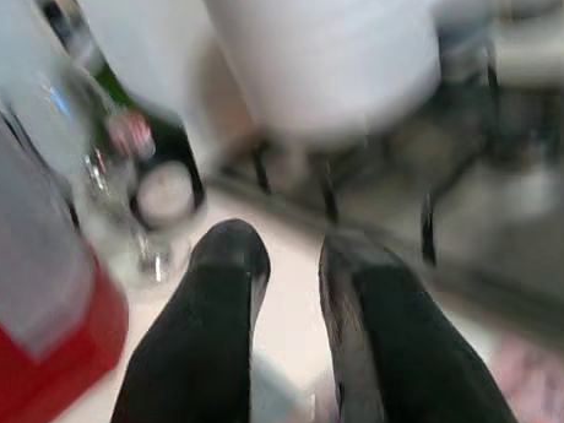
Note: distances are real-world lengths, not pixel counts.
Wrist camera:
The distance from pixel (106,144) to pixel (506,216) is thirty-one centimetres.
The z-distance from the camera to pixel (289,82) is thirty-eight centimetres.
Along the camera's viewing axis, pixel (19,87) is forty-two centimetres out.
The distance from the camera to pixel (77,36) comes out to thirty-eight centimetres.
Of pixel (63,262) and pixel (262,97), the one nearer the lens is pixel (63,262).
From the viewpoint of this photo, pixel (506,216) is thirty-three centimetres away.
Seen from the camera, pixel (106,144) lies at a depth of forty-two centimetres.
